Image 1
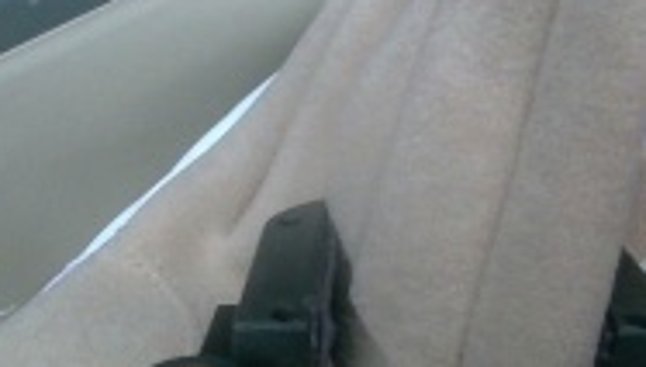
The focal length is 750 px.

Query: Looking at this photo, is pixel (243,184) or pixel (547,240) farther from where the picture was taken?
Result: Pixel (243,184)
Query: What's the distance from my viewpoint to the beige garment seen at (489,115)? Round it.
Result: 0.08 m
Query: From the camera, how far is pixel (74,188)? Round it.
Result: 0.18 m
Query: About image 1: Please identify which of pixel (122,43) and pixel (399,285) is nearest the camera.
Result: Pixel (399,285)
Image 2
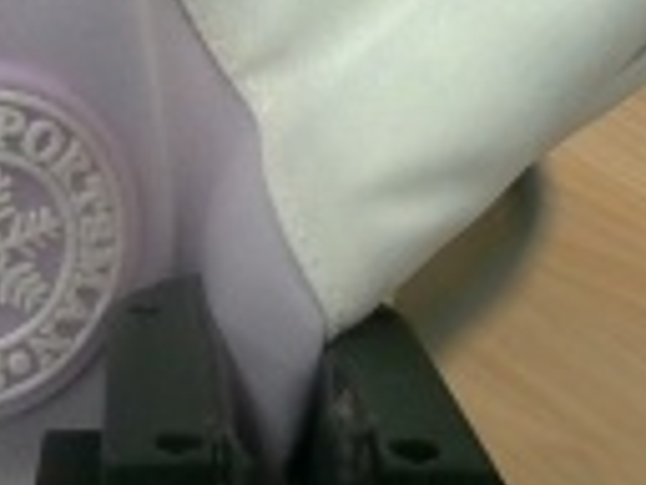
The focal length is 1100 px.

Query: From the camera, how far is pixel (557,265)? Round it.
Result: 0.36 m
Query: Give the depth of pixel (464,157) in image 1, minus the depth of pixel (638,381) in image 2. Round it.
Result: -0.26 m
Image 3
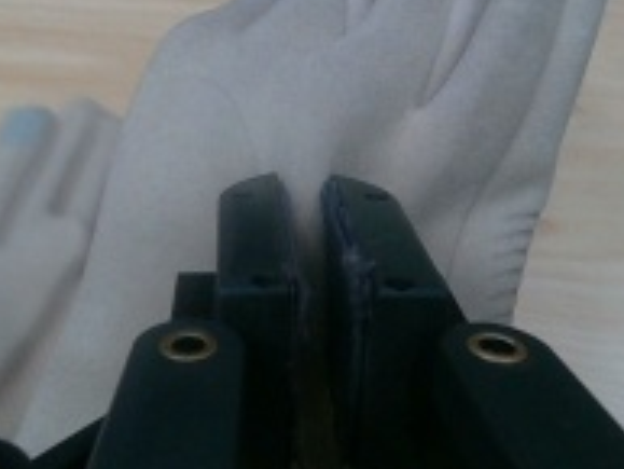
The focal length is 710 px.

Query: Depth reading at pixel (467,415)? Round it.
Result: 0.07 m
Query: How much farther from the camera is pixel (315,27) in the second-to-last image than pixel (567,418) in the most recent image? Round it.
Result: 0.03 m
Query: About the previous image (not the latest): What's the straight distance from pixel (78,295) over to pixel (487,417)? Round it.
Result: 0.24 m
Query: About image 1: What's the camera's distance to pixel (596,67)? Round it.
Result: 0.08 m
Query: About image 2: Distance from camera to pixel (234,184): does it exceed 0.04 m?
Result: Yes
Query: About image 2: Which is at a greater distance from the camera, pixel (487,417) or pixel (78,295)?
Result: Pixel (487,417)
